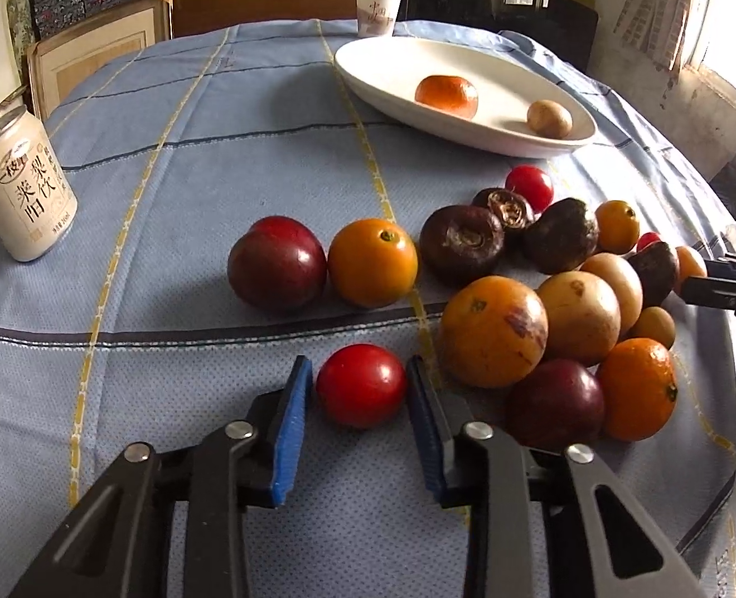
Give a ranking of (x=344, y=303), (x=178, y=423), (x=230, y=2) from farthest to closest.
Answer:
(x=230, y=2) > (x=344, y=303) > (x=178, y=423)

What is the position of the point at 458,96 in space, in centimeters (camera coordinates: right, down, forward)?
(6.4, -13.9, 20.1)

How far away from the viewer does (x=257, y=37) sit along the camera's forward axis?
0.399 metres

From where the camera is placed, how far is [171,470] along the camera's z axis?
0.066 m

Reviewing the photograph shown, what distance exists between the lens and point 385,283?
0.431ft

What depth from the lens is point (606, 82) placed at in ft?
3.657

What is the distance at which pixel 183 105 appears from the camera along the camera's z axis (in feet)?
0.831

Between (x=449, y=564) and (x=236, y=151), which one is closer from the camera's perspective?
(x=449, y=564)

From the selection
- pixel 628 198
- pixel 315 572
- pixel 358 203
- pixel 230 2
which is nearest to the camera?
pixel 315 572

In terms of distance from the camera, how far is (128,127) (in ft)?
0.751

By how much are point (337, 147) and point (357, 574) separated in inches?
9.39

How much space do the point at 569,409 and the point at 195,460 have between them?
0.115 metres

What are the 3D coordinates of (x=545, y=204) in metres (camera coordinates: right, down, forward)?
(0.110, -0.057, 0.187)

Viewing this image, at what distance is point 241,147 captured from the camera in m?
0.215

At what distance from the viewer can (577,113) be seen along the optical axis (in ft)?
0.875

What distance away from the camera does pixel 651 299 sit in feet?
0.496

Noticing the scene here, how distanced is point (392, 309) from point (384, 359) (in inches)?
1.74

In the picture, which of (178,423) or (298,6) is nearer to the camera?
(178,423)

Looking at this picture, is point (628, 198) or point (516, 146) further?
point (628, 198)

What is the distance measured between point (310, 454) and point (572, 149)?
259 millimetres

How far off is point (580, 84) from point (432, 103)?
18.15 inches

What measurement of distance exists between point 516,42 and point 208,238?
741 mm

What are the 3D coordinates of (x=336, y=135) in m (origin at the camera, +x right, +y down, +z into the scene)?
(-0.022, -0.119, 0.229)
